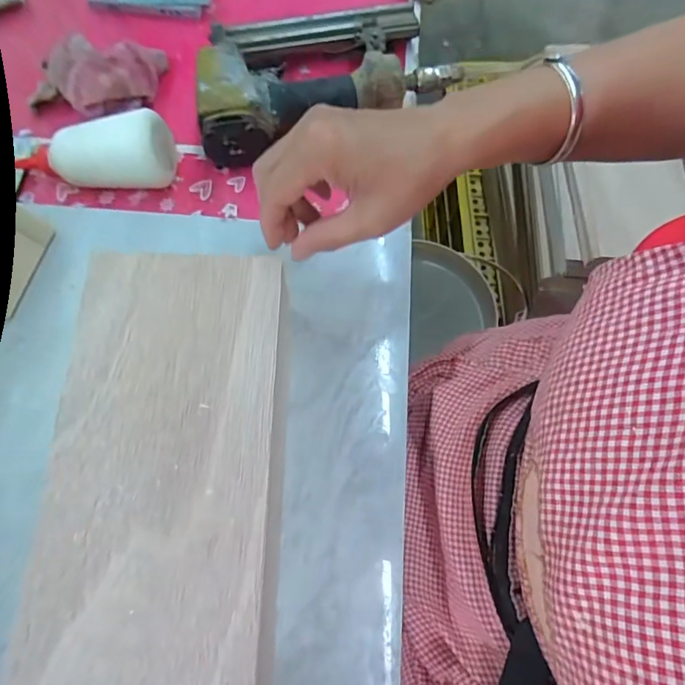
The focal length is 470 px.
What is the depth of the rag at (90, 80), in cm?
46.7
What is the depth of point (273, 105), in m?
0.433
